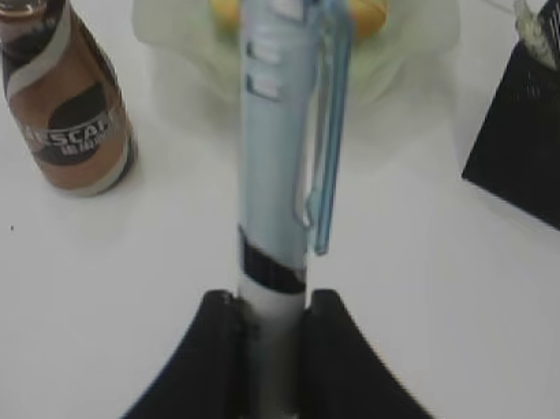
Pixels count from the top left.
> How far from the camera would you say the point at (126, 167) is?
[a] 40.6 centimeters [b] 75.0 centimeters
a
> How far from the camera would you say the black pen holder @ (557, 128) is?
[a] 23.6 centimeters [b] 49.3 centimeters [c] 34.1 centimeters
c
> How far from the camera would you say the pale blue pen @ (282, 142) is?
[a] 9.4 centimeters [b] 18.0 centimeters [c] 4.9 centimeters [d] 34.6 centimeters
a
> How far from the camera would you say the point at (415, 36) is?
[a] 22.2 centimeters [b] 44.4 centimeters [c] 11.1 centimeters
b
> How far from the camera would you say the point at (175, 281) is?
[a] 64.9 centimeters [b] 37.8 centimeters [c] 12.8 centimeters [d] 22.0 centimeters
b
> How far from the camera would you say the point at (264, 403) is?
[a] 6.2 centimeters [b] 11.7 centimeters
b
